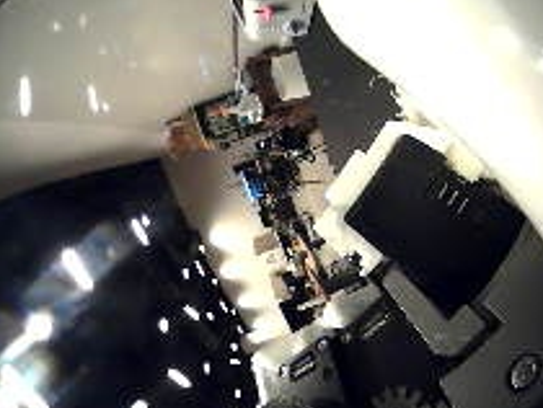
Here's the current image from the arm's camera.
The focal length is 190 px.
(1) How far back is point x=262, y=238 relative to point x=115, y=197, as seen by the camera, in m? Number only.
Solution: 2.89
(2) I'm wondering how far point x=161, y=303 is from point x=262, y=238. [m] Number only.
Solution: 3.64
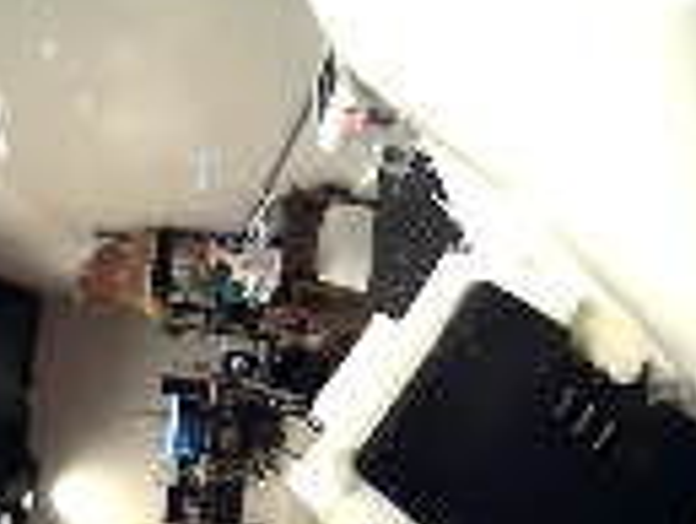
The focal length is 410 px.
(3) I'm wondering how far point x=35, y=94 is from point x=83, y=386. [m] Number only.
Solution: 5.51
